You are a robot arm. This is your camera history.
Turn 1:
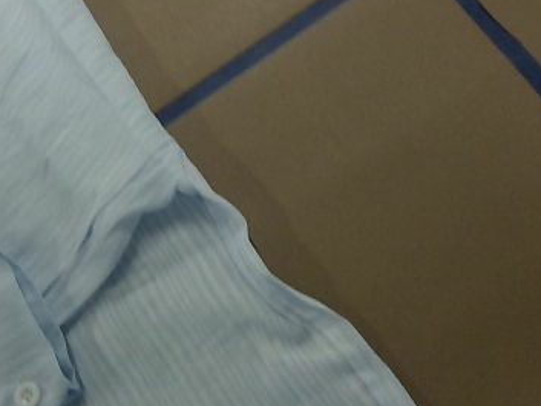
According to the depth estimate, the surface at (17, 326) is fourteen inches from the camera.
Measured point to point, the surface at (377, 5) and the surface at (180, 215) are six inches apart.
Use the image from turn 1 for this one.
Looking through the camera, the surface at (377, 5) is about fourteen inches away.
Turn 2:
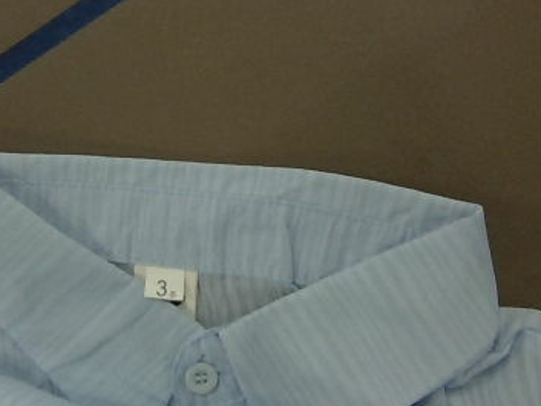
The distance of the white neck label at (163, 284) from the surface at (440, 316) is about four inches.
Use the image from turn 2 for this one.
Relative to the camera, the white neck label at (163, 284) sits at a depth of eleven inches.
